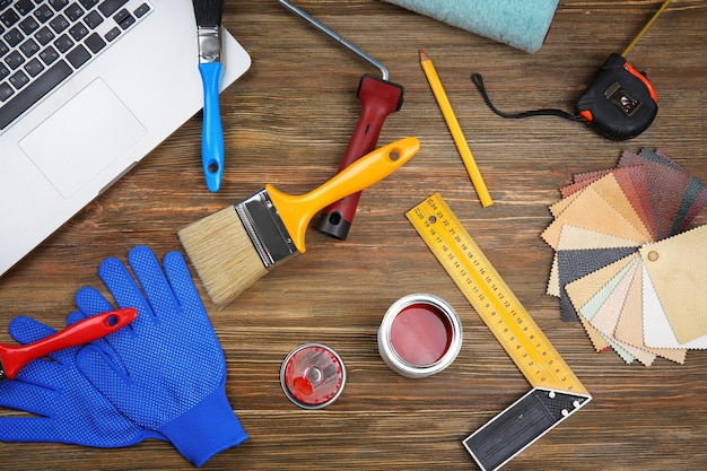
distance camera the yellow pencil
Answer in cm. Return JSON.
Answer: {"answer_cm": 103.5}
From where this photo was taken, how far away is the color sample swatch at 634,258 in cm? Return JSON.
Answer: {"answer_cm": 102.2}
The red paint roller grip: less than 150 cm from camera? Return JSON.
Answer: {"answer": true}
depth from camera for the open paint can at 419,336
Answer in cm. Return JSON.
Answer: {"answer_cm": 98.1}
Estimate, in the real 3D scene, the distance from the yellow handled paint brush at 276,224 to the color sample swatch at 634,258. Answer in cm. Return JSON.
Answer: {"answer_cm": 35.4}
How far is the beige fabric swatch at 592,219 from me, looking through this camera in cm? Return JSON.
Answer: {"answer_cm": 102.9}
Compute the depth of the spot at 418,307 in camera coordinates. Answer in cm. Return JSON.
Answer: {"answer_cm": 98.4}
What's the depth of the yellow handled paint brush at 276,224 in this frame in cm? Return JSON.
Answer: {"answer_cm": 98.6}
